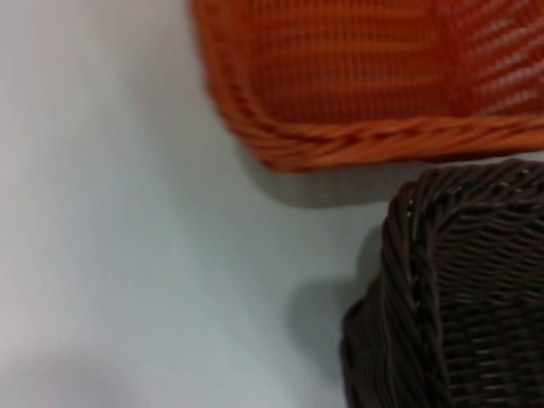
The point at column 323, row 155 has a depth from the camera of 19.0 cm.
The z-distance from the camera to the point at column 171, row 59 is 28.4 cm.
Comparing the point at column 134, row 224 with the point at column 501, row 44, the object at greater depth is the point at column 501, row 44.
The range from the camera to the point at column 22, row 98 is 25.8 cm.
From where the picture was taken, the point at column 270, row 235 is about 27.2 cm away.
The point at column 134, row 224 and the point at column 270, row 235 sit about 6.9 cm from each other.
